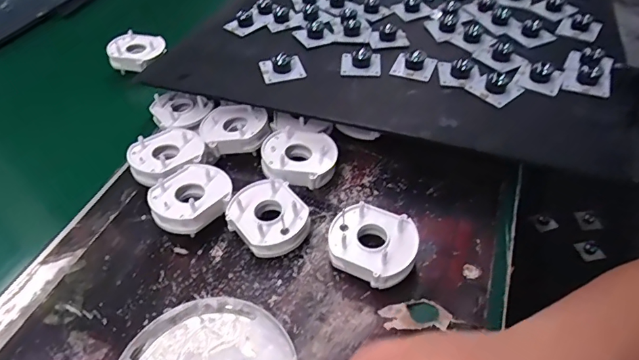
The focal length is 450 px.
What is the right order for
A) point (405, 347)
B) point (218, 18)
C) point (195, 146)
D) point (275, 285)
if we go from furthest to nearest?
point (218, 18), point (195, 146), point (275, 285), point (405, 347)

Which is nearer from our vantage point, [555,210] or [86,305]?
[86,305]

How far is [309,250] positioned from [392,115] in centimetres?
15.1

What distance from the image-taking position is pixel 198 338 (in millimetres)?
336

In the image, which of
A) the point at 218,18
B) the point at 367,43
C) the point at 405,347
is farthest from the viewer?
the point at 218,18

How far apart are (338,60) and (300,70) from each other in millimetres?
46

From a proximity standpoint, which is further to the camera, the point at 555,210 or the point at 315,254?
the point at 555,210

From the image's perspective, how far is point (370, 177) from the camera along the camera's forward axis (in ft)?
1.446

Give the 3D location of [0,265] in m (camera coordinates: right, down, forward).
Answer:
(-0.587, 0.157, 0.819)

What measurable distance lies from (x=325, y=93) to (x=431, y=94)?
0.108 m

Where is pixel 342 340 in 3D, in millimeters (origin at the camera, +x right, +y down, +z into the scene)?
(17, 119, 329)

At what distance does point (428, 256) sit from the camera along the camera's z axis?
37.6 centimetres

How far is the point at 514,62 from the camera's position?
0.486 metres

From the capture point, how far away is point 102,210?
432 millimetres

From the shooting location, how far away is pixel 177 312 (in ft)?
1.121

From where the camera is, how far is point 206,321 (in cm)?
34.4

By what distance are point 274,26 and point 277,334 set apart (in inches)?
15.27

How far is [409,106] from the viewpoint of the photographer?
0.436 m

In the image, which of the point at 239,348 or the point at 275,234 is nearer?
the point at 239,348

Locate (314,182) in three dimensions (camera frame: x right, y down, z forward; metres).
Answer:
(-0.005, 0.002, 0.407)

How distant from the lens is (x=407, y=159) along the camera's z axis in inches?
17.17

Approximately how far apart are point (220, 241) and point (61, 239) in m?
0.148

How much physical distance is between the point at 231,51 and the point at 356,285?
1.020ft
